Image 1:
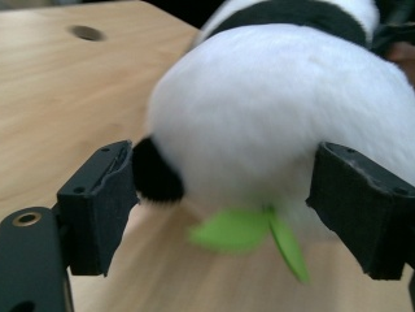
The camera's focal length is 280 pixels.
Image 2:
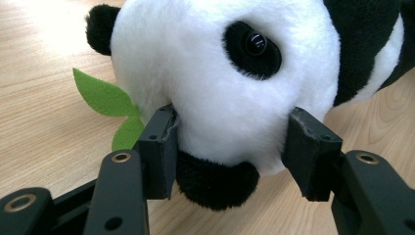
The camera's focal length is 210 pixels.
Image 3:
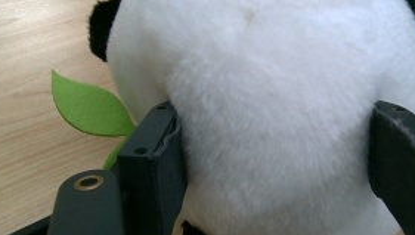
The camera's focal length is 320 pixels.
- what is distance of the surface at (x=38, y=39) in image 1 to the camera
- about 34.0 cm
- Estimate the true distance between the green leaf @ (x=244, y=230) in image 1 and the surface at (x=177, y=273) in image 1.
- about 10.6 cm
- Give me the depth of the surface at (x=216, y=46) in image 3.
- about 8.0 cm
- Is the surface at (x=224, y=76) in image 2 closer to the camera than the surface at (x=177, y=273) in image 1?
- yes
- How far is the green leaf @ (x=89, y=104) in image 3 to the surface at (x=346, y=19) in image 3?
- about 14.1 cm
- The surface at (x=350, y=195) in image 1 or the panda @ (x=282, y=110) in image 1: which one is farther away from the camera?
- the panda @ (x=282, y=110) in image 1
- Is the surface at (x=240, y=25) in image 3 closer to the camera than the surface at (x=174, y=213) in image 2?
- yes
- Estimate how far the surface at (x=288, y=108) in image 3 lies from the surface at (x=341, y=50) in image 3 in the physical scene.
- about 2.3 cm
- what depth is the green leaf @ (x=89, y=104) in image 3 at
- about 18.0 cm
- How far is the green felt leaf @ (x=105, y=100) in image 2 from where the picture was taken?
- about 12.4 cm
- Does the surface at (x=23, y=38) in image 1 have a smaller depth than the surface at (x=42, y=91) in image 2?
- no
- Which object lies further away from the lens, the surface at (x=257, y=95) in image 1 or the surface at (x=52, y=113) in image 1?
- the surface at (x=52, y=113) in image 1
